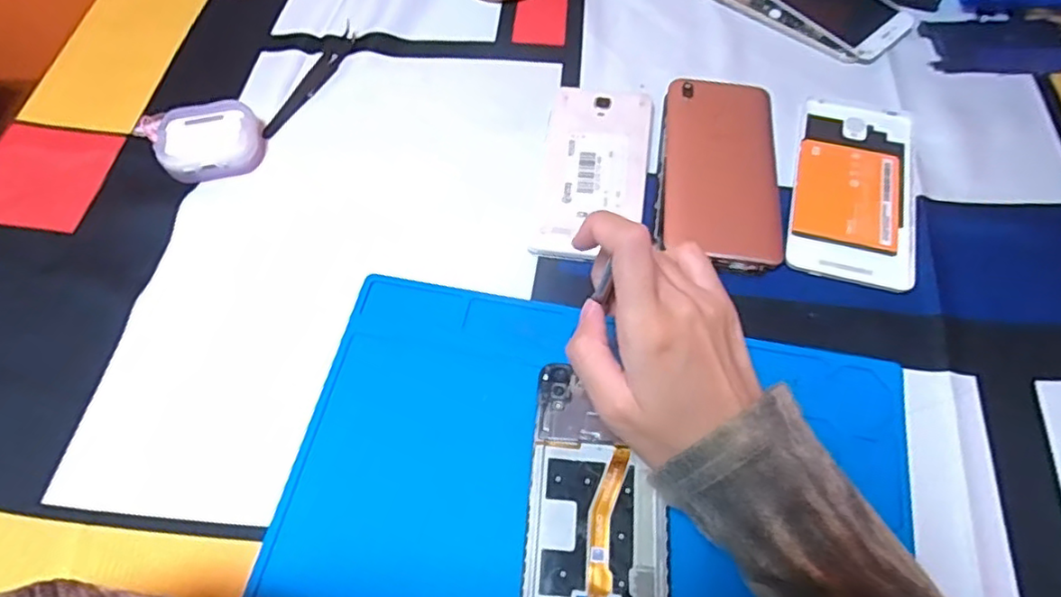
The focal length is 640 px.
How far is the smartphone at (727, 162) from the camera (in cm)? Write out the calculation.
Opposite edges: (723, 82), (723, 265)
Physical size across the line of sight: about 12.3 cm
Size in the image = 265 - 82 = 183 px
Depth = focal length * physical size / size in the image = 640 * 12.3 / 183 = 43.0 cm
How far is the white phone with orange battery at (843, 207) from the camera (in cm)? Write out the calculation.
Opposite edges: (850, 105), (850, 281)
Physical size across the line of sight: about 11.8 cm
Size in the image = 281 - 105 = 176 px
Depth = focal length * physical size / size in the image = 640 * 11.8 / 176 = 42.9 cm
